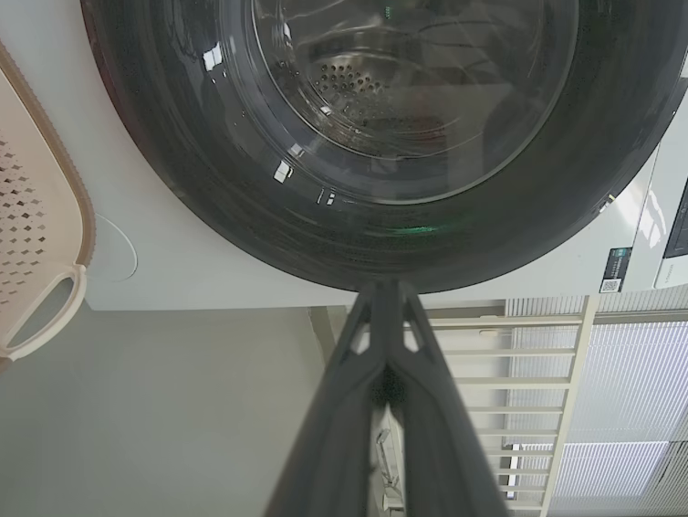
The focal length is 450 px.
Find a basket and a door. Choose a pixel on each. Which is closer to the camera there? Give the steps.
Basket: at (30, 166), depth ≈ 40.9 cm
Door: at (622, 131), depth ≈ 36.4 cm
Comparison: 36.4 < 40.9
Answer: door
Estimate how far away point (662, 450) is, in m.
1.883
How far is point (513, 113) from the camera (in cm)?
40.8
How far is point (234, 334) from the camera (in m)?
1.036
